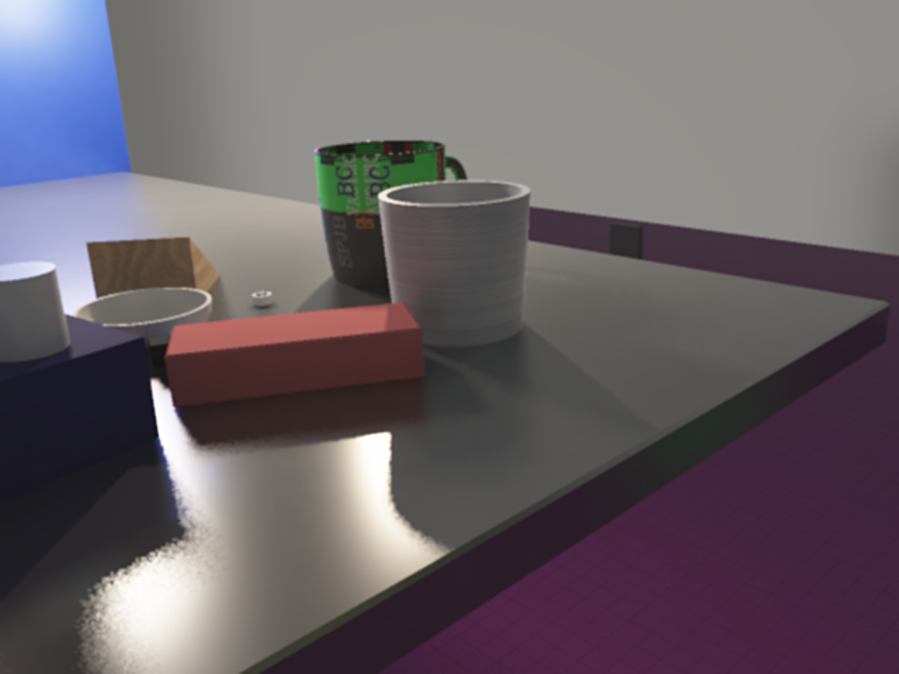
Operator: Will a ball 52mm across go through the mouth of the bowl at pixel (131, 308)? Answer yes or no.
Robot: yes
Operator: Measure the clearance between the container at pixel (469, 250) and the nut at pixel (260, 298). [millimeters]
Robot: 106mm
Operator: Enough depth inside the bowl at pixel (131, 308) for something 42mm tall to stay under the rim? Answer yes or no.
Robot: no
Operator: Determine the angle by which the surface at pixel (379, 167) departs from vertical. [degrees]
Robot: 0 degrees
